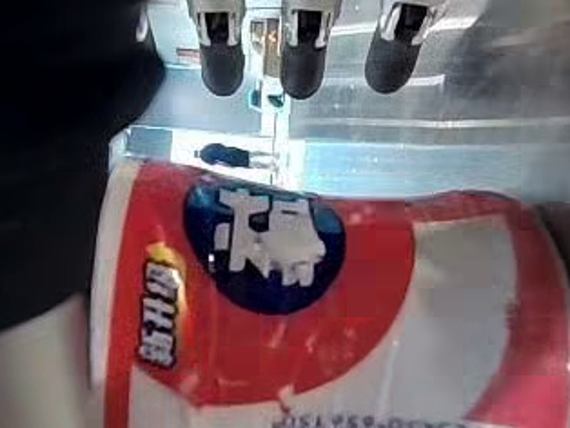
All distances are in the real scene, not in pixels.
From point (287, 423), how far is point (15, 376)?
0.155 feet

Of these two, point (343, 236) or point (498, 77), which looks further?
point (498, 77)

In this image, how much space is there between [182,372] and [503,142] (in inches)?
4.02

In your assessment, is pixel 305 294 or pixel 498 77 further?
pixel 498 77

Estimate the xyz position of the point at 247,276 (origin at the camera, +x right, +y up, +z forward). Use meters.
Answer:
(-0.006, -0.010, 0.091)

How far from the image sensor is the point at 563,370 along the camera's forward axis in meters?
0.10

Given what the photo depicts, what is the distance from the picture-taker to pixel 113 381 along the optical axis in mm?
85

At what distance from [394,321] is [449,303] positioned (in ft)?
0.04

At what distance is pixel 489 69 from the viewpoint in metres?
0.16

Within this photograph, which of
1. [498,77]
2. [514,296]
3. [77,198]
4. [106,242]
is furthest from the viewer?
[498,77]

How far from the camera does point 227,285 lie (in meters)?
0.09

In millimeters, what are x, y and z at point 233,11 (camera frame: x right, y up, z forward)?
(-14, 56, 150)

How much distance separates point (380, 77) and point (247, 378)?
0.370ft

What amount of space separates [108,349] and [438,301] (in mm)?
58

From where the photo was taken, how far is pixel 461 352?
0.334ft

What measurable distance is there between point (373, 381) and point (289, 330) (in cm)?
1.7

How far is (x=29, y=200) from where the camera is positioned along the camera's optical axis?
2.22 inches

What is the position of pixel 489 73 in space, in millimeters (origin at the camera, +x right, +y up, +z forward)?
(55, 39, 157)

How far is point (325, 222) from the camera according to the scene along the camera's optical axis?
0.10 metres

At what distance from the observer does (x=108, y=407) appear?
0.09 metres

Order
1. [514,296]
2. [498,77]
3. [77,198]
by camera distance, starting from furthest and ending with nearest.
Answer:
[498,77], [514,296], [77,198]

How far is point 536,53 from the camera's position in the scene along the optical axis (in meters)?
0.14

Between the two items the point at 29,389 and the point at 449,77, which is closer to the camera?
the point at 29,389
